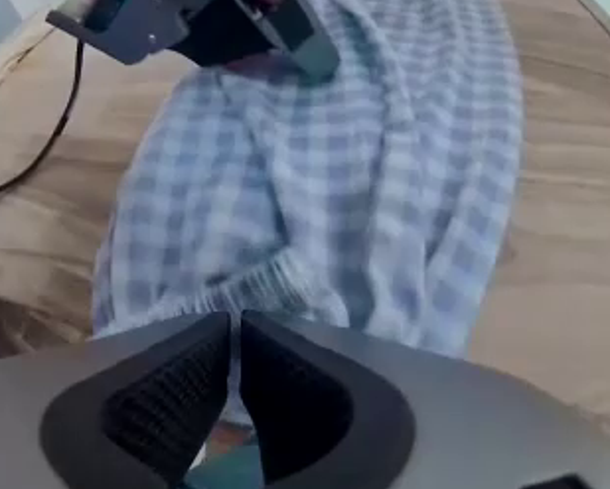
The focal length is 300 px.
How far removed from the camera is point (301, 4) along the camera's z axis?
0.426 feet

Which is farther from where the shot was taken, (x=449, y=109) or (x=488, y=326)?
(x=449, y=109)

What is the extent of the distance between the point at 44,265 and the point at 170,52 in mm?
247

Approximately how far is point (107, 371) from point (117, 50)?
0.157m

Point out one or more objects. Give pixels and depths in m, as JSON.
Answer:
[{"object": "pants", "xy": [383, 121], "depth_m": 0.177}]

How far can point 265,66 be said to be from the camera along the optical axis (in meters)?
0.202

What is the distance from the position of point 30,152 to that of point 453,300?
1.187 ft

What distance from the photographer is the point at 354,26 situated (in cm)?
21.7

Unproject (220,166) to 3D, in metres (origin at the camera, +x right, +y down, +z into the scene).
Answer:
(-0.050, -0.046, 0.170)

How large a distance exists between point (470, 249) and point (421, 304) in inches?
1.47

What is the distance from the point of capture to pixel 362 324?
0.134 meters

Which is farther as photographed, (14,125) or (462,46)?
(14,125)

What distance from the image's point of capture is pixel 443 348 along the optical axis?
0.429 ft

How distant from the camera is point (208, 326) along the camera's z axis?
0.100m

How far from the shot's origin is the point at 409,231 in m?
0.149

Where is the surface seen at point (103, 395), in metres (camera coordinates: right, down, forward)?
(-0.042, 0.036, 0.056)

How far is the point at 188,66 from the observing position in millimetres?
234

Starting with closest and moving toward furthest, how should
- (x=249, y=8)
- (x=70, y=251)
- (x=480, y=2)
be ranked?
(x=249, y=8) < (x=70, y=251) < (x=480, y=2)
